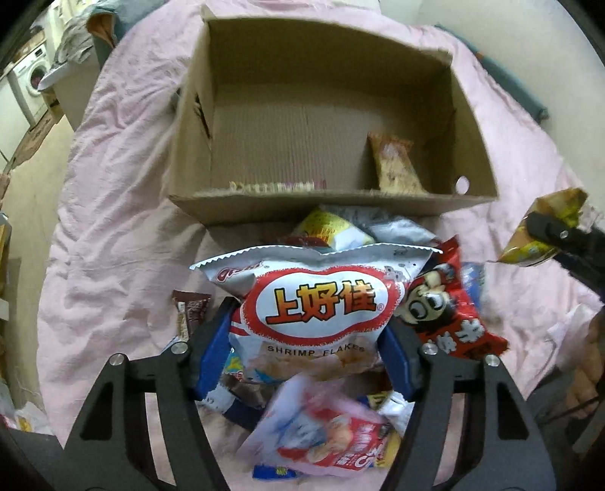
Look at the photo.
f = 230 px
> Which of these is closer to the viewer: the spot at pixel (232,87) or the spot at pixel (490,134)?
The spot at pixel (232,87)
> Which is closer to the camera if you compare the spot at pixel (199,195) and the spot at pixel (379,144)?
The spot at pixel (199,195)
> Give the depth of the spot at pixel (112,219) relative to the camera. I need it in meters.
Approx. 0.171 meters
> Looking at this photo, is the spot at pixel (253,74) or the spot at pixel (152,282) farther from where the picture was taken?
The spot at pixel (253,74)
